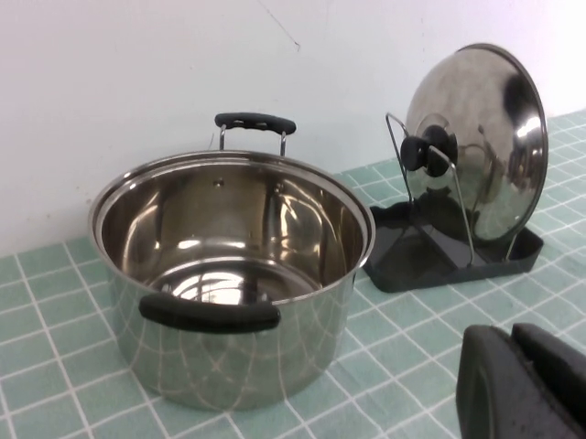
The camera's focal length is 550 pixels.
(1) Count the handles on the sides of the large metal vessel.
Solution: Two handles
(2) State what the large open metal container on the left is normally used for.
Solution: Cooking food
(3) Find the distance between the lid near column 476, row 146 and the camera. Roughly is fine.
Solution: About 55 centimeters
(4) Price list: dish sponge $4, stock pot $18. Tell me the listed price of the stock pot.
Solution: The stock pot is listed at $18.
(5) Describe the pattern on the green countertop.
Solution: It has a grid of pale lines, like square tiles.
